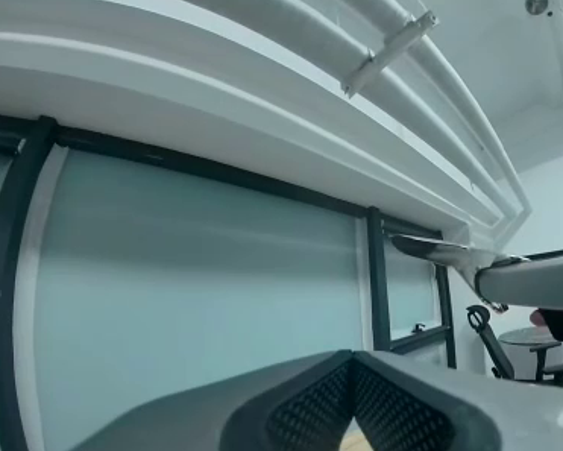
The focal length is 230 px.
camera-to-surface at (503, 149) distance: 89 cm
direct distance the surface at (503, 149)–the surface at (472, 304): 117 cm
the surface at (161, 182) observed depth: 92 cm
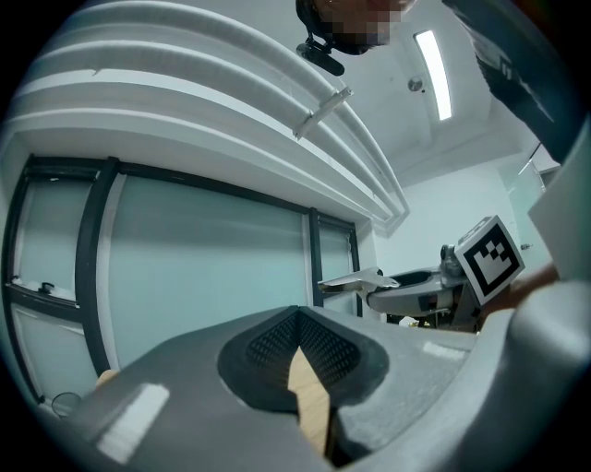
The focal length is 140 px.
camera-to-surface at (291, 265) distance: 120 cm
direct distance the surface at (193, 324)–the surface at (393, 155): 379 cm
the surface at (330, 187) observed depth: 126 cm
